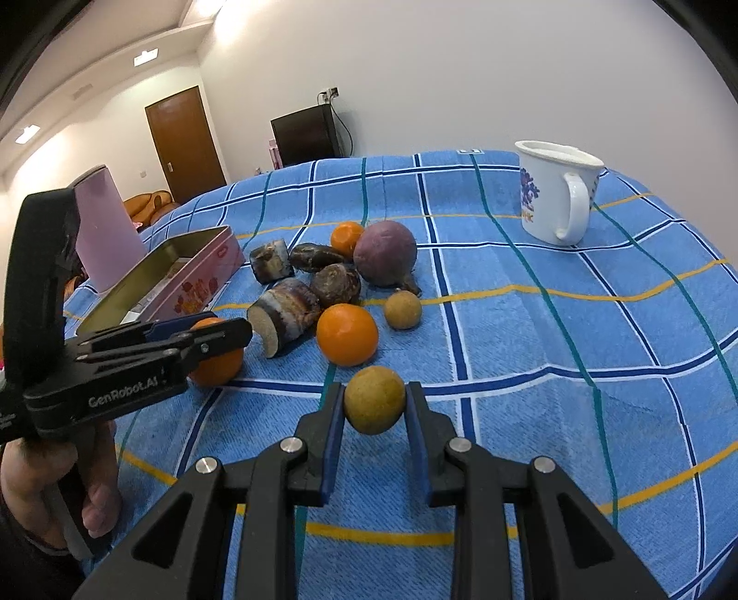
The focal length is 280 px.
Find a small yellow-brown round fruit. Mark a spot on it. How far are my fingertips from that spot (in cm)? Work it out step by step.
Where the fingertips would meet: pixel (374, 396), depth ≈ 12.9 cm
Small yellow-brown round fruit: pixel (375, 399), depth ≈ 10.6 cm
Ahead = object depth - fingertip depth = 10.6 - 12.9 = -2.3 cm
Right of the fingertips ≈ 0.0 cm
Down from the fingertips ≈ -0.5 cm
Total distance = √(ahead² + right² + down²) = √((-2.3)² + 0.0² + (-0.5)²) = 2.4 cm
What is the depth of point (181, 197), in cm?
325.0
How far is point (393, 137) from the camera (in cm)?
135.4
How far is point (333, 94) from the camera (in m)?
1.40
